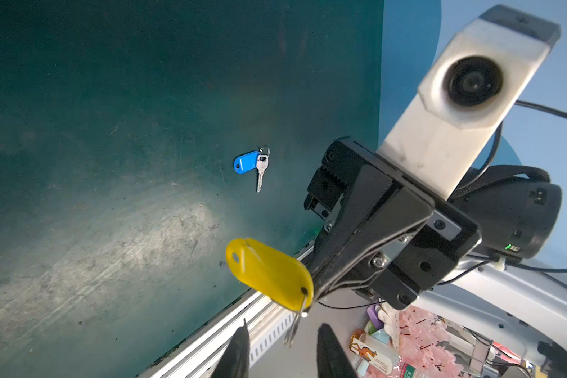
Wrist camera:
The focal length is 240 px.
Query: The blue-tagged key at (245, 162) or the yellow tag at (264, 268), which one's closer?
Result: the yellow tag
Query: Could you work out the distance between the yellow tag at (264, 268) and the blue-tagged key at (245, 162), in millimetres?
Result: 245 millimetres
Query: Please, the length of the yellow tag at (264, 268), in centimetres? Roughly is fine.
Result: 4 centimetres
